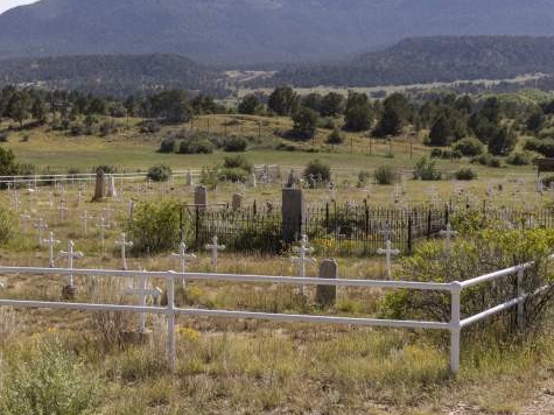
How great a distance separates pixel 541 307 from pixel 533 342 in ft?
1.81

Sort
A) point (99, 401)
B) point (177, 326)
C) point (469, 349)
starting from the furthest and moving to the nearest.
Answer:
point (177, 326)
point (469, 349)
point (99, 401)

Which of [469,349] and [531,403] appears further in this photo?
[469,349]

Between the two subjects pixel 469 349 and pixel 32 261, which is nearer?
pixel 469 349

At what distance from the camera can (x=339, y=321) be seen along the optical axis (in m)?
8.48

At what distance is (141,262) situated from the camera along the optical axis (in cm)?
2148

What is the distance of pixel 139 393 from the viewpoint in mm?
8193

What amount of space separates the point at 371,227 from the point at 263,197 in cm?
1663

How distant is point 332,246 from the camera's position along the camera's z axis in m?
22.7

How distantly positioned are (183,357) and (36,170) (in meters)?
55.5

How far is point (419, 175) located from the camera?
5803 centimetres

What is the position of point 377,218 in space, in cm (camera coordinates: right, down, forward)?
(271, 30, 2630)

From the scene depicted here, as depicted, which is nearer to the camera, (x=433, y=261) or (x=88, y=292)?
(x=433, y=261)

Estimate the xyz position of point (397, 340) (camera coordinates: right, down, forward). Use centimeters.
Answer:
(130, 145, 1056)

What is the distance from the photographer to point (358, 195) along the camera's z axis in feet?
142

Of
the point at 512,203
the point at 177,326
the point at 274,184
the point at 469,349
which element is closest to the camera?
the point at 469,349

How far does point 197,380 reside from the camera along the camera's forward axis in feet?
28.2

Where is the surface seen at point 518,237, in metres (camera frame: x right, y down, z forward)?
(2.45, 0.30, 9.87)

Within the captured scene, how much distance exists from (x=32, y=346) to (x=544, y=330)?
17.2ft

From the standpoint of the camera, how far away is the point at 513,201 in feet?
125

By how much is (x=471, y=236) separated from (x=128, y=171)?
52.6 meters

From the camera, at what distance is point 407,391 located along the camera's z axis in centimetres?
812

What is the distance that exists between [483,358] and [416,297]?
4.65ft
